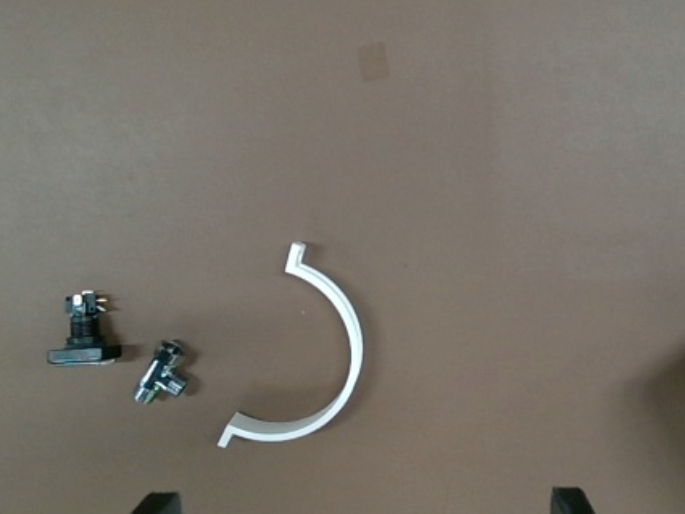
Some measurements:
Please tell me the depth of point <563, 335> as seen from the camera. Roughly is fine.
53 cm.
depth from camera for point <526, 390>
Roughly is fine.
54 cm.
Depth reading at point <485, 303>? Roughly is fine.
53 cm.
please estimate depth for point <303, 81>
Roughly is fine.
54 cm.
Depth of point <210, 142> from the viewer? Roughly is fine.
55 cm.
